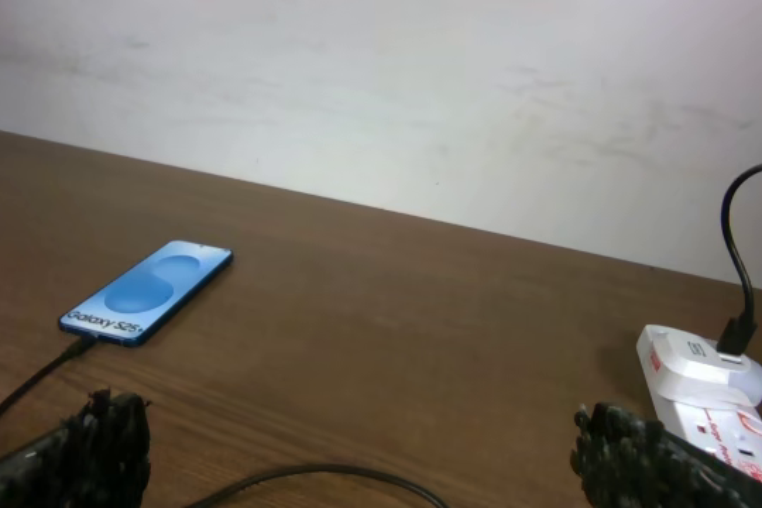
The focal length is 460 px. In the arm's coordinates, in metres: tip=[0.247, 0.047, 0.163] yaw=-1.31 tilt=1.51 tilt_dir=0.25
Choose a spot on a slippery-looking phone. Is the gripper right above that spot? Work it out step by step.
Slippery-looking phone: at (119, 316)
Going straight down, the gripper lands: below the image
Gap right in the image ≈ -0.193 m
Gap up in the image ≈ 0.238 m
Image right, in the arm's axes = (cos(yaw), sin(yaw)) = (cos(-1.31), sin(-1.31)) = (0.258, -0.966)
Image up, in the arm's axes = (-sin(yaw), cos(yaw)) = (0.966, 0.258)
Move = gap right × image right + gap up × image up = -0.193 × (0.258, -0.966) + 0.238 × (0.966, 0.258) = (0.180, 0.248) m
New position = tip + move = (0.247, 0.047) + (0.180, 0.248) = (0.427, 0.295) m
Distance to move = √(0.180² + 0.248²) = 0.306 m
Lined up (within 0.02 m)? 0.306 ≥ 0.02, so no
